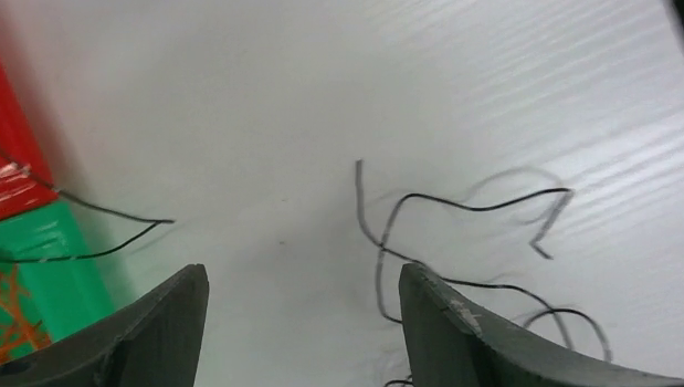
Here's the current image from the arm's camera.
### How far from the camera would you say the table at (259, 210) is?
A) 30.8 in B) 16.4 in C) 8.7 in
C

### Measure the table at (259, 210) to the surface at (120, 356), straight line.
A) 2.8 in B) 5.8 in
B

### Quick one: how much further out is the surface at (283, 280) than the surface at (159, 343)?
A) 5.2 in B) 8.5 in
A

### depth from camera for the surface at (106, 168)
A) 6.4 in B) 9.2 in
B

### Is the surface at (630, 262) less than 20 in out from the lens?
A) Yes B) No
A

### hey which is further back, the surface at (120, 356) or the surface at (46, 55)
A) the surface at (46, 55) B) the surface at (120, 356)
A

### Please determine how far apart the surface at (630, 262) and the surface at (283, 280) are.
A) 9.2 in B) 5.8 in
B

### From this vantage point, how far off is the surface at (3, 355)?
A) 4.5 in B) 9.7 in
B

